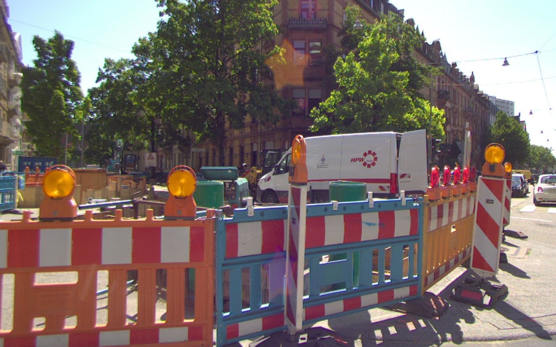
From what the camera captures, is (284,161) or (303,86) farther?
(303,86)

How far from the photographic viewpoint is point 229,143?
40895 millimetres

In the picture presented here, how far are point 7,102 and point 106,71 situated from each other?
1179 centimetres

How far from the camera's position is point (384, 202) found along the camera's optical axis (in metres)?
7.19

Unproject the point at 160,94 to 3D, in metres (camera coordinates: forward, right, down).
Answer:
(29.85, -8.74, -5.70)

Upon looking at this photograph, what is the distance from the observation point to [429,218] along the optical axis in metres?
4.08

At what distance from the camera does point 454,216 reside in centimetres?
454

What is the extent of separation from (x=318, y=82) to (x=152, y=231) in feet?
73.3

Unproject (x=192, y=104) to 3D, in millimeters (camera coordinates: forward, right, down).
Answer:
(29778, -6330, -4967)

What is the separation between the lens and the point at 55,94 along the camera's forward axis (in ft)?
107

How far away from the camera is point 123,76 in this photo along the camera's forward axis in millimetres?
44623

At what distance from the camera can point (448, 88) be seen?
2417 inches

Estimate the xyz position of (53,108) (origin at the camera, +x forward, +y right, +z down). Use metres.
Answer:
(32.69, -18.00, -5.05)

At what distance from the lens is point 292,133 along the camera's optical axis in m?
30.0

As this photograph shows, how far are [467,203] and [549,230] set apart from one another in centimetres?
608

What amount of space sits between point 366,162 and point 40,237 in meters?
8.66

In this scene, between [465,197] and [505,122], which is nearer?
[465,197]

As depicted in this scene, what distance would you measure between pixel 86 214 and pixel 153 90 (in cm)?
2415

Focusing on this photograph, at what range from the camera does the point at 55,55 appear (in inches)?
1411

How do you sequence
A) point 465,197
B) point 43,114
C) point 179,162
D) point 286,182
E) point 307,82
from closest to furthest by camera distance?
point 465,197, point 286,182, point 307,82, point 43,114, point 179,162

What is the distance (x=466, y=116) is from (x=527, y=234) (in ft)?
237

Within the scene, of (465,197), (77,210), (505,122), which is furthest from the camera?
(505,122)

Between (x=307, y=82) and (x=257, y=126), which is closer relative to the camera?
(x=307, y=82)
